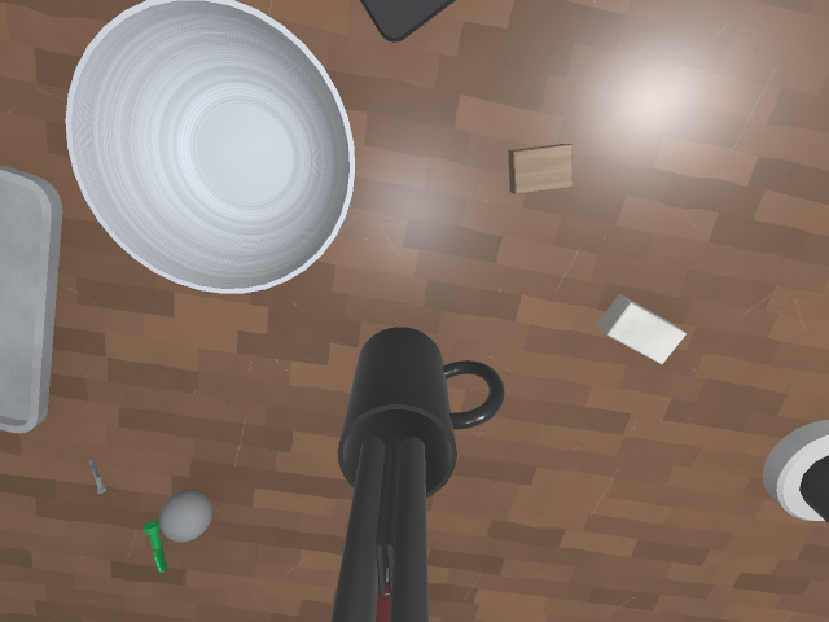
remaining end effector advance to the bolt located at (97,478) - 0.196 m
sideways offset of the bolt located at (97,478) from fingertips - left 0.260 m
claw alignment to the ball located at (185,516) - left 0.175 m, then down 0.191 m
